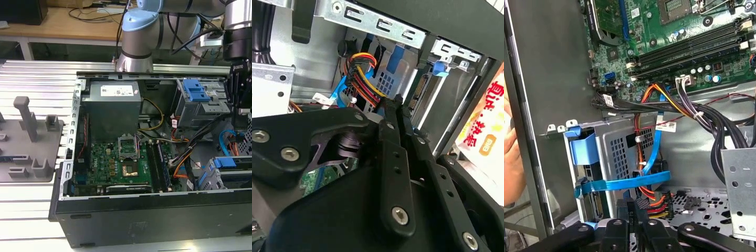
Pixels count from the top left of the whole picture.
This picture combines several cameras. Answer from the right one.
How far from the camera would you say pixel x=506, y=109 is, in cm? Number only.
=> 45.4
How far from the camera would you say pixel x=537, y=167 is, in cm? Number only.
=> 23.8
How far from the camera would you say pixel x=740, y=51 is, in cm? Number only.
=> 24.9
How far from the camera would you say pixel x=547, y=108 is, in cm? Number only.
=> 26.8
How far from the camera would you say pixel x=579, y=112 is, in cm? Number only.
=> 32.6
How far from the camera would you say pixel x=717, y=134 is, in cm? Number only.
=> 20.2
